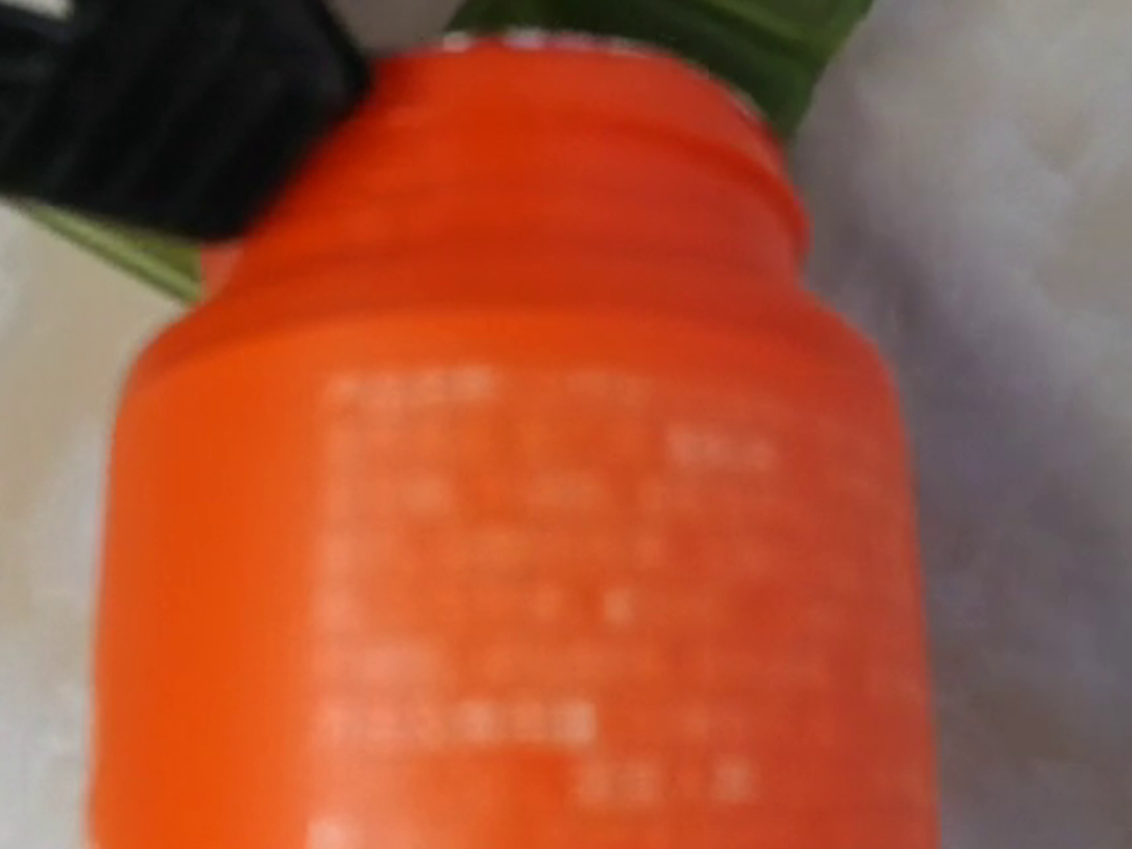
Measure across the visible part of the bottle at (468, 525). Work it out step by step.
True size ≈ 4.5 cm
Endpoints: (109, 525), (913, 525)
Apparent size = 913 - 109 = 804 px
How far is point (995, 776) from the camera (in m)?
0.145
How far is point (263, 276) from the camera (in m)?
0.074
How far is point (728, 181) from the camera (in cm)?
7.9
